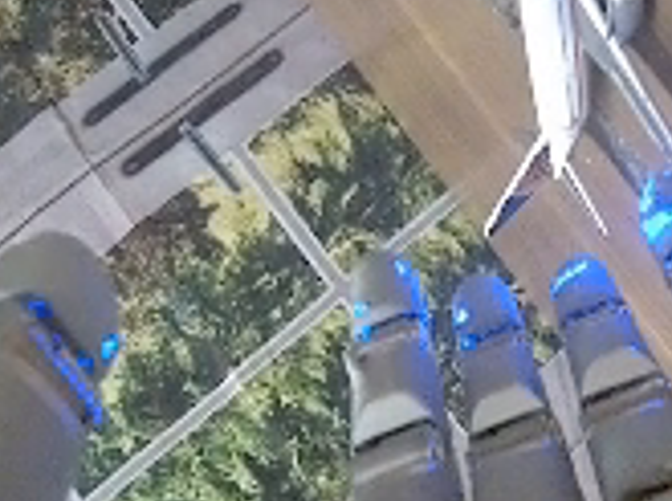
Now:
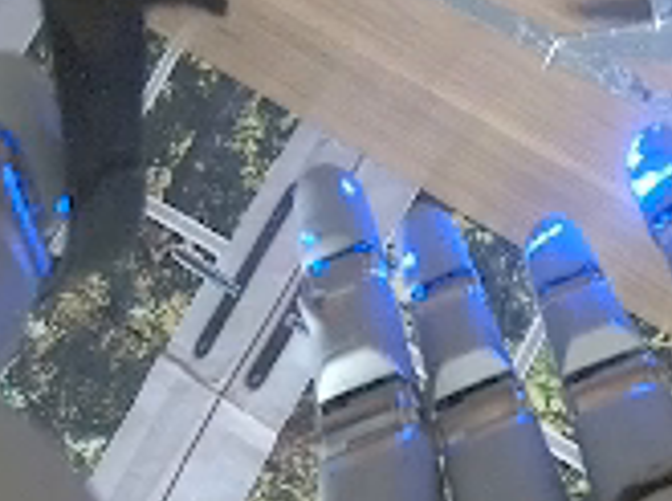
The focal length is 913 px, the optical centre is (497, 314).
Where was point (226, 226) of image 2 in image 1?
[157, 15]
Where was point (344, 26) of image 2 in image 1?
out of view
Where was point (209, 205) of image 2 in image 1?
out of view
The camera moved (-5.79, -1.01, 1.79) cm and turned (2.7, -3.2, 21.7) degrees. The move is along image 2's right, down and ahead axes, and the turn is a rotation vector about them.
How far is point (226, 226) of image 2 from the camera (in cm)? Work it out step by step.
Same point in image 1: (157, 15)
Lens distortion: small, but non-square pixels can throw off triangulation
Estimated depth ≈ 60.8 cm
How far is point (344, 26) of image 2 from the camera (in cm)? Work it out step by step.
Same point in image 1: out of view, so can't triangulate
Estimated depth ≈ 41.6 cm
